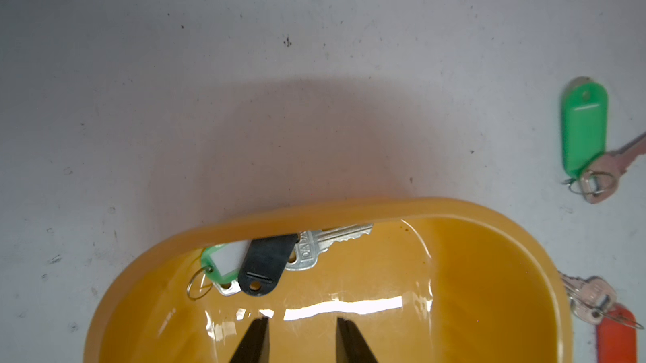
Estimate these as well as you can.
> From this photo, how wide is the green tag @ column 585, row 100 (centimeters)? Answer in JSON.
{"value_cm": 2.3}
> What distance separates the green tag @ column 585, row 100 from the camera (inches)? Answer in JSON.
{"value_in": 5.6}
